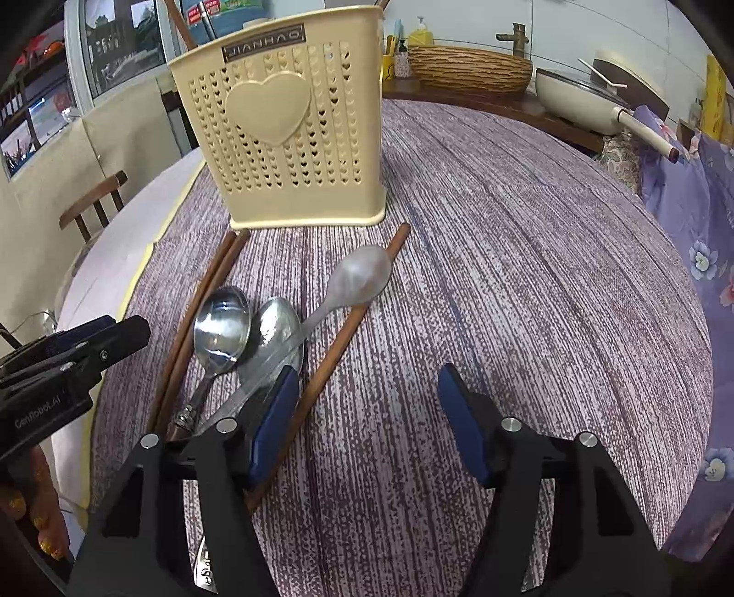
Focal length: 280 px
> Estimate depth: the surface at (556, 148). Answer in millimetres.
331 mm, roughly.
> dist the surface at (157, 376) to the surface at (153, 315), in millimetres?
Approximately 55 mm.
> Work out how far the surface at (157, 376) is from the camera's viewpoint. Answer in millimetres.
I'd estimate 134 mm.
